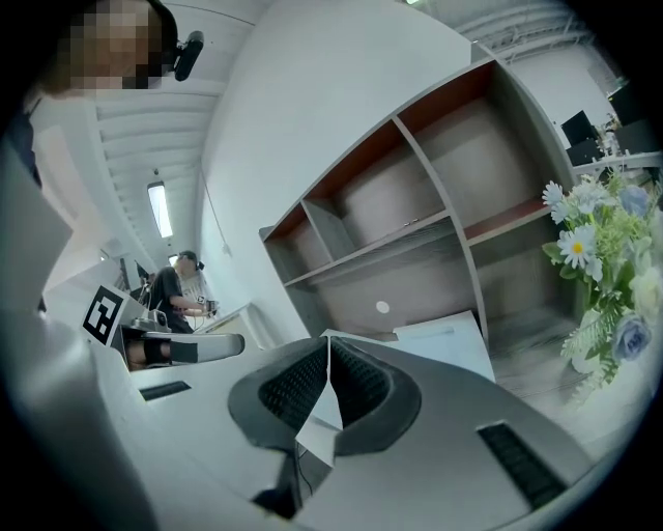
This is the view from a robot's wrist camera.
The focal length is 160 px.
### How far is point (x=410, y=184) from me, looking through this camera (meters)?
Around 0.363 m

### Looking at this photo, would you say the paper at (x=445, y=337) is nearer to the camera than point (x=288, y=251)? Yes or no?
Yes

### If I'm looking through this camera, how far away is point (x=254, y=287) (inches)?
Around 49.3 in

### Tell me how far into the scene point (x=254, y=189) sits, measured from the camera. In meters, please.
Around 0.813 m

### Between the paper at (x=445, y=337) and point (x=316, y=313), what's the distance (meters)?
Around 0.523 m

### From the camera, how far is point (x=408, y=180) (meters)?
Around 0.363 m

